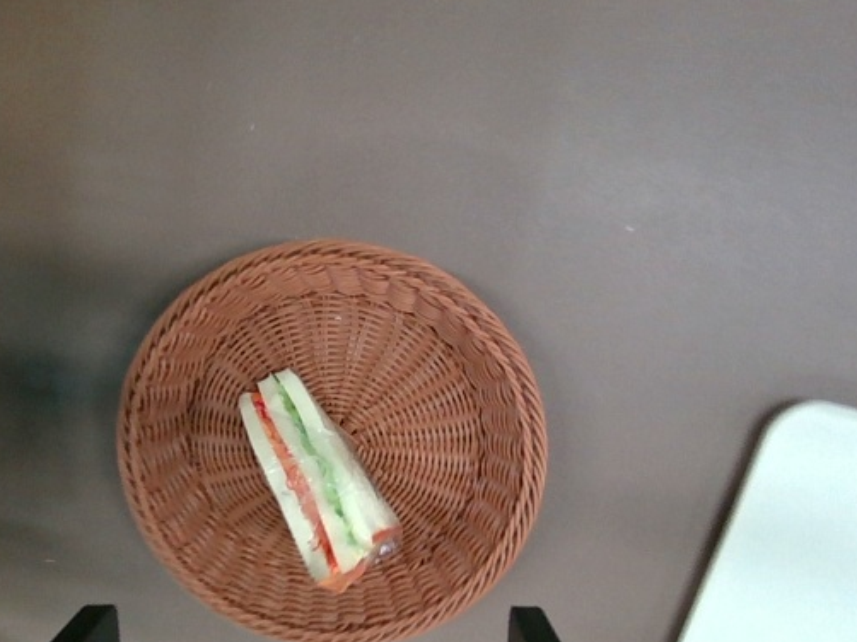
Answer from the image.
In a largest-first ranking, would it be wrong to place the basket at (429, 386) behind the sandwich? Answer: Yes
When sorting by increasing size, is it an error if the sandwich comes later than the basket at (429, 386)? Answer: Yes
